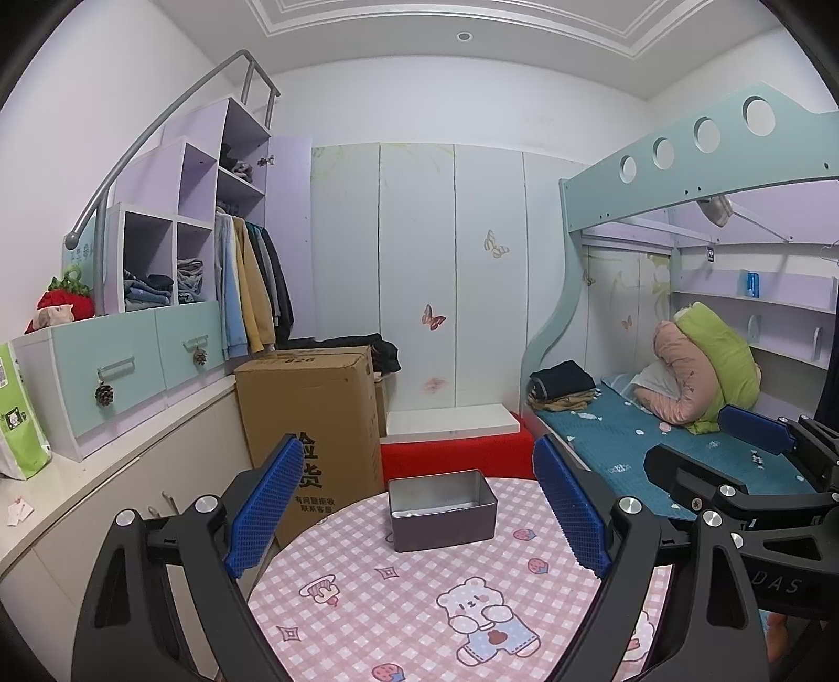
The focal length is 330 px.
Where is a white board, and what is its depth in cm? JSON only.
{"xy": [418, 173], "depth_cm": 157.0}
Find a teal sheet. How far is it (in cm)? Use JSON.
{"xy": [607, 441], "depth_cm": 117.1}
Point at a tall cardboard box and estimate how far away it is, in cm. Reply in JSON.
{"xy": [319, 396], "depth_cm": 99.2}
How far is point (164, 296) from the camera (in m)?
0.750
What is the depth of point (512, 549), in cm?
38.1
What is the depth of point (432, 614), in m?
0.282
